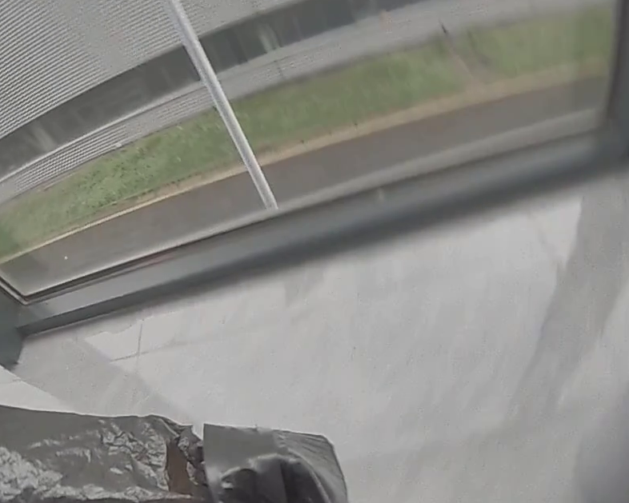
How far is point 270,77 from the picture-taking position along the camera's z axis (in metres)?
0.65

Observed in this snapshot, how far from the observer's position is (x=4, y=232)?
765 millimetres

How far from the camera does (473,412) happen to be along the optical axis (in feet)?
1.77

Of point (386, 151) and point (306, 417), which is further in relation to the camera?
point (386, 151)

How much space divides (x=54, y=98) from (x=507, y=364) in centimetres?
81.9

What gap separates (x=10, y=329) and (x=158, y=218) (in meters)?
0.46

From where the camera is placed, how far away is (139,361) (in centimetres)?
69.6

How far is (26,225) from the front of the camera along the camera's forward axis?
0.77m

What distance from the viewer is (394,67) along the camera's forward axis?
67.0cm

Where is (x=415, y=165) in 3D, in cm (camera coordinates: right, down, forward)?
(19.5, -16.6, 78.2)

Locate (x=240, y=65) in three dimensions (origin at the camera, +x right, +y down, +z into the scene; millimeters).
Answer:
(-113, -295, 615)

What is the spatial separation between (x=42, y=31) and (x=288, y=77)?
1.283 ft

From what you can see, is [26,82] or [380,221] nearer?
[26,82]

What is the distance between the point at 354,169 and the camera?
0.80m

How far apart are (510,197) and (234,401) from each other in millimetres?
607

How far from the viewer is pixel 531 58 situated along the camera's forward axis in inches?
27.06

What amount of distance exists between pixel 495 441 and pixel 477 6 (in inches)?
25.77

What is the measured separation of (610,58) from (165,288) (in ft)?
3.17

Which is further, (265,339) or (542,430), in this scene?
(265,339)

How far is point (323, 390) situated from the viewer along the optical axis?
60.4cm

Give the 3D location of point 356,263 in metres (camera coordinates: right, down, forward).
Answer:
(0.074, 0.021, 0.729)
